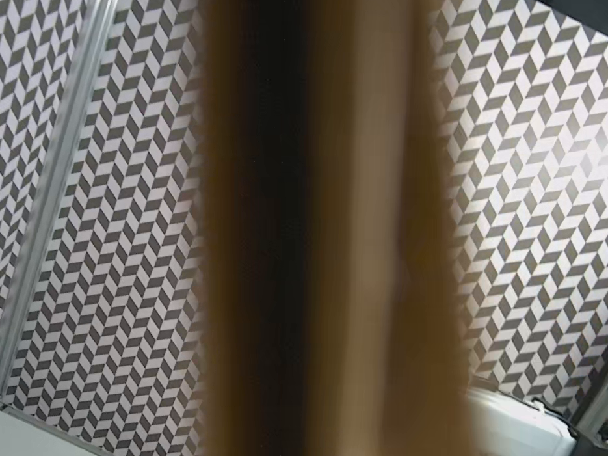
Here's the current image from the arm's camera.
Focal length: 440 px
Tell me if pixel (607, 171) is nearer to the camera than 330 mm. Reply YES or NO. NO
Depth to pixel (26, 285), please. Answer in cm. 70.5 cm
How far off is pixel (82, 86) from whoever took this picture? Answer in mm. 685 mm
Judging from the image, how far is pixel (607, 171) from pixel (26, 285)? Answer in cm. 97.5 cm
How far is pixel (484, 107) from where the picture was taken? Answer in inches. 29.9 in
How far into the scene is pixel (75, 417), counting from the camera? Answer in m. 0.747 m
